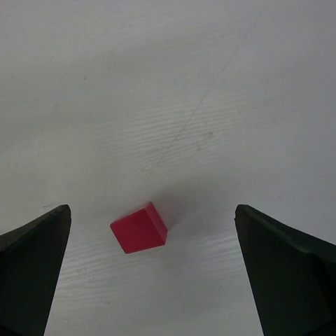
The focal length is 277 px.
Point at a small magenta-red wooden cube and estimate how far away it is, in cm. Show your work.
Location: (139, 229)
Edges: (130, 213), (150, 249)
Apparent size = √((150 - 130)² + (249 - 213)²) = 41 px
Actual size ≈ 3.0 cm
Distance = focal length × actual size / apparent size = 277 × 3.0 / 41 = 20.3 cm
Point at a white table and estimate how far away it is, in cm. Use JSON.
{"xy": [137, 84], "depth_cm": 23.0}
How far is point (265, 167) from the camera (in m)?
0.222
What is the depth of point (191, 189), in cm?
22.8
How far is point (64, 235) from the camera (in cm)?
13.9
